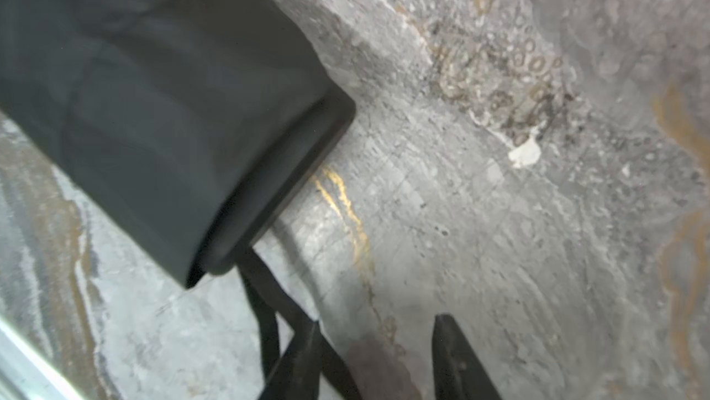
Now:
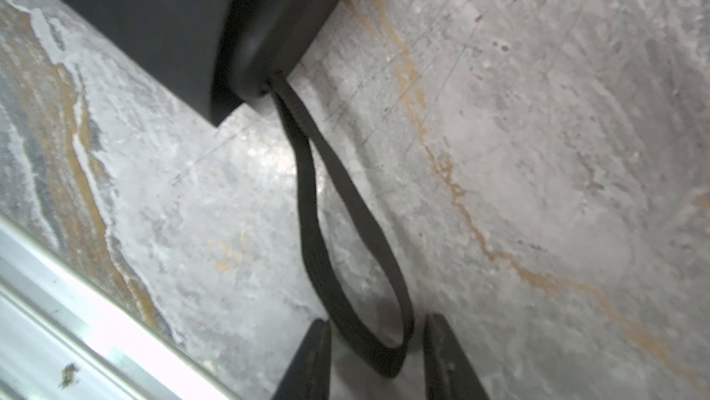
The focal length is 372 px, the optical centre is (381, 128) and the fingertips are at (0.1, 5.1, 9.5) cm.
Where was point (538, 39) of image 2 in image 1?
[473, 228]
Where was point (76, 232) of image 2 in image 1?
[69, 346]
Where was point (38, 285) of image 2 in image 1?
[32, 388]
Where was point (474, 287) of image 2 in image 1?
out of view
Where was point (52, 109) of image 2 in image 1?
[60, 238]
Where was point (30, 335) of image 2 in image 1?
out of view
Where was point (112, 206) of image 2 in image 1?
[102, 327]
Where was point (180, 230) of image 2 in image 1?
[159, 356]
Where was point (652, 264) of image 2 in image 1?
out of view
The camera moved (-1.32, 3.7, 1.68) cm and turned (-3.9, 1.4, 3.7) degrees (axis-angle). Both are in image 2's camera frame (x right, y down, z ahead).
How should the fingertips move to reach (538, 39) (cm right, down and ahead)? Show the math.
Match in image 1: (473, 228)
Lens distortion: small
With the camera's turn undone = (473, 228) rotated by (3.9, -1.4, -3.7) degrees = (467, 195)
Disparity in y = 195 − 39 = 156 px
Pixels from centre = 195 − 128 = 67 px
Depth = (focal length × move down − pixels from centre × move ahead) / disparity = (372 × 3.7 − 67 × 1.68) / 156 = (1376.4 − 112.56) / 156 = 1263.84 / 156 = 8.1 cm
Right of the camera ≈ 3.4 cm
Down from the camera ≈ -1.8 cm
Offset = (right, down, depth) − fingertips = (3.4, -1.8, 8.1) − (0.1, 5.1, 9.5) = (3.3, -6.9, -1.4) cm
Between the fingers? no
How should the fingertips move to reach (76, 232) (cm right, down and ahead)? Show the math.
Match in image 1: (69, 346)
Lens distortion: small
With the camera's turn undone = (69, 346) rotated by (3.9, -1.4, -3.7) degrees = (79, 336)
Disparity in y = 336 − 232 = 104 px
Pixels from centre = 336 − 128 = 208 px
Depth = (focal length × move down − pixels from centre × move ahead) / disparity = (372 × 3.7 − 208 × 1.68) / 104 = (1376.4 − 349.44) / 104 = 1026.96 / 104 = 9.9 cm
Right of the camera ≈ -8.1 cm
Down from the camera ≈ 2.6 cm
Offset = (right, down, depth) − fingertips = (-8.1, 2.6, 9.9) − (0.1, 5.1, 9.5) = (-8.2, -2.5, 0.4) cm
Between the fingers? no
